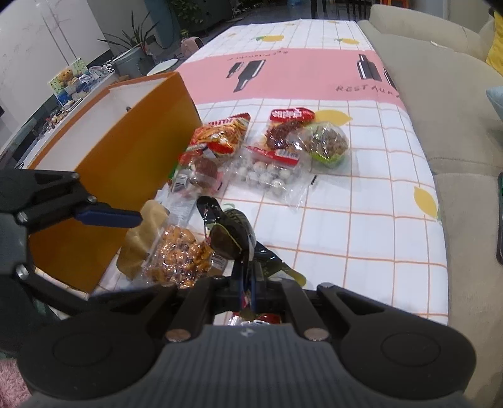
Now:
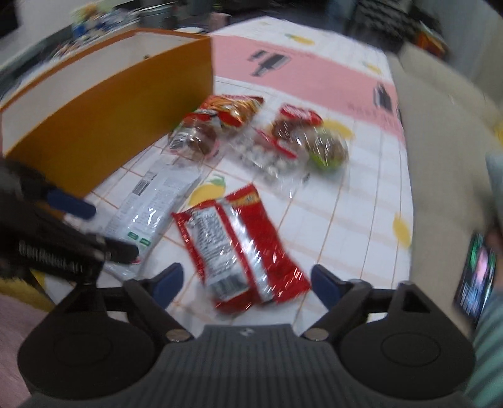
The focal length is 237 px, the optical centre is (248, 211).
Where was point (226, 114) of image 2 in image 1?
[215, 143]
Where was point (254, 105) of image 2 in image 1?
[241, 124]
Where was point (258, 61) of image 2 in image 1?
[237, 74]
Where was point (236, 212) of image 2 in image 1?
moved
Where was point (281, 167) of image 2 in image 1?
[286, 176]
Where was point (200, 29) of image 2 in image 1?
[175, 60]
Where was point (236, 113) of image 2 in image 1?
[225, 139]
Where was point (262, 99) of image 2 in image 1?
[247, 114]
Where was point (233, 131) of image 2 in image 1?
[228, 157]
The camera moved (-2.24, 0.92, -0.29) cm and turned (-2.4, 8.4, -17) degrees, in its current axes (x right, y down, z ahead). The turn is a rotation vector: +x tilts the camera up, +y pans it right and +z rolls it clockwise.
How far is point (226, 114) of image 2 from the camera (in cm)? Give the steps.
Match in image 1: (215, 143)
Lens distortion: too large to triangulate
Depth ~ 26.0 cm
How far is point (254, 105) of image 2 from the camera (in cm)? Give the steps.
Match in image 1: (241, 124)
Lens distortion: too large to triangulate
Depth ~ 29.8 cm
